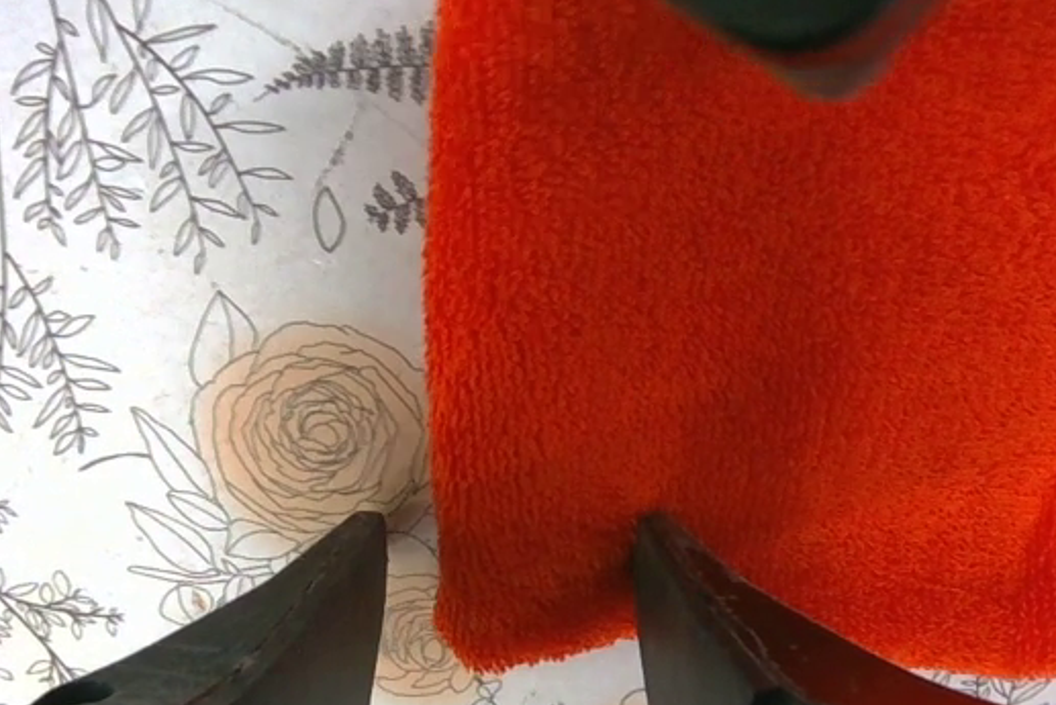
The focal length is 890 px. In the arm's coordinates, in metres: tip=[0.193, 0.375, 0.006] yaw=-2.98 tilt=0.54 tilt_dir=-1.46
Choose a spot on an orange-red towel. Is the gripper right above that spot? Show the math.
Orange-red towel: at (932, 330)
Spot straight below the gripper: (505, 526)
Offset right in the image ≈ 0.062 m
Offset up in the image ≈ 0.037 m
Image right, in the arm's axes = (cos(yaw), sin(yaw)) = (cos(-2.98), sin(-2.98)) = (-0.987, -0.161)
Image up, in the arm's axes = (-sin(yaw), cos(yaw)) = (0.161, -0.987)
Move = offset right × image right + offset up × image up = 0.062 × (-0.987, -0.161) + 0.037 × (0.161, -0.987) = (-0.055, -0.047) m
New position = tip + move = (0.193, 0.375) + (-0.055, -0.047) = (0.138, 0.328) m
Length of the move = √((-0.055)² + (-0.047)²) = 0.072 m
Lined up (within 0.02 m)? 0.072 ≥ 0.02, so no
